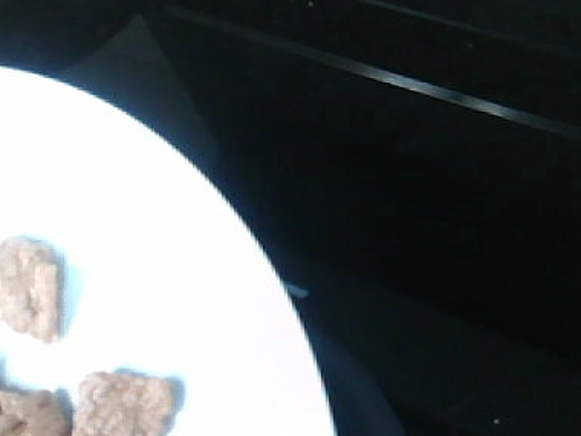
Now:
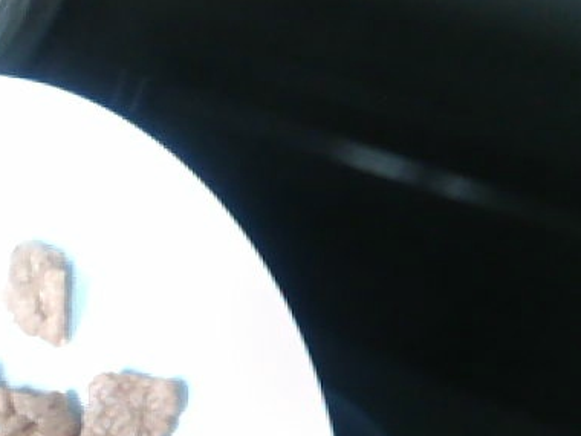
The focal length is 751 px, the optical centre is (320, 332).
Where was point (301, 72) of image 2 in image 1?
out of view
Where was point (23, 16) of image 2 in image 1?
out of view
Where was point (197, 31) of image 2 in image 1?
out of view
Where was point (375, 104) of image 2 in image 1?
out of view
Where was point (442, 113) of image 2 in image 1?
out of view
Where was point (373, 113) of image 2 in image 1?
out of view
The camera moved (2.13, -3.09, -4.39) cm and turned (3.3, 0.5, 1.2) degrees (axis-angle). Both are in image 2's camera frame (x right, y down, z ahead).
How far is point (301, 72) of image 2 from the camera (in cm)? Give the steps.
In image 1: out of view, so can't triangulate
Depth by eye: about 27.5 cm
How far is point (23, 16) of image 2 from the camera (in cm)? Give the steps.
In image 1: out of view, so can't triangulate
Depth by eye: about 30.8 cm
